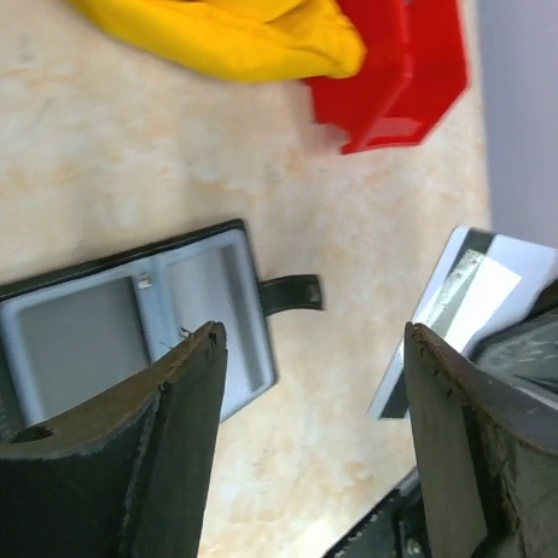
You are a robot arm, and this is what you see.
**Would the part of the card holder located at column 69, row 329 survive a crop that discards the left half of the image? Format: JSON**
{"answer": "no"}

**Sweeping sideways from the photo's centre, which direction gets you to the card holder located at column 69, row 329 before you hit the edge, right or left? Format: JSON**
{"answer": "left"}

